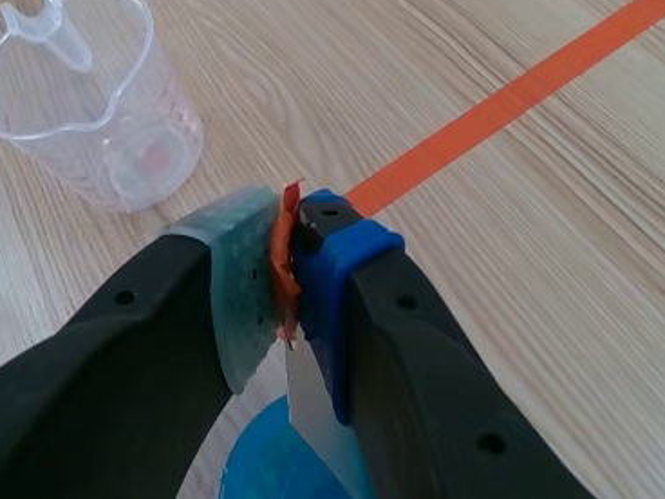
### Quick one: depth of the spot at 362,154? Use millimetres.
365 mm

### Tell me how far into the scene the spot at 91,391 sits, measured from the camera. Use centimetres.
7.7 cm

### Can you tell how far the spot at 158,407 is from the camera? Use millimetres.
91 mm

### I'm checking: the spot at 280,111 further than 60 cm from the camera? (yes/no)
no

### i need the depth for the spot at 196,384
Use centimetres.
10.1 cm

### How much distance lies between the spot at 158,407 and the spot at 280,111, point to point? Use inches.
12.5 in

